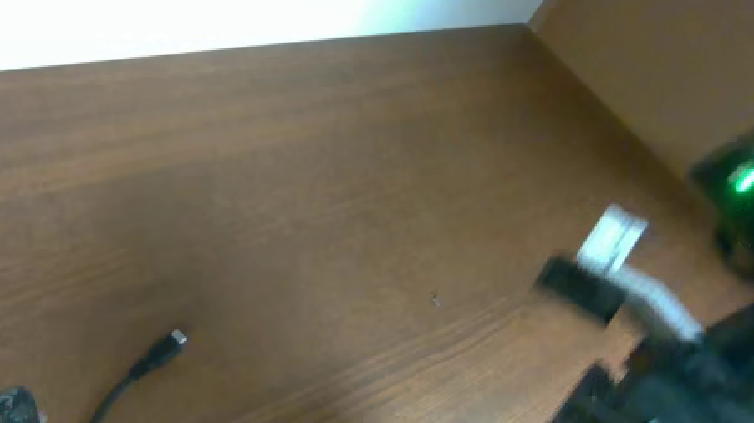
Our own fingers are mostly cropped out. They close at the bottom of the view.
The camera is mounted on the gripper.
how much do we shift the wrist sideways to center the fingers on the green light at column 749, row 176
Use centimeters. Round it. right 20 centimetres
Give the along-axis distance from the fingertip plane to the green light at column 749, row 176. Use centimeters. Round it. 16 centimetres
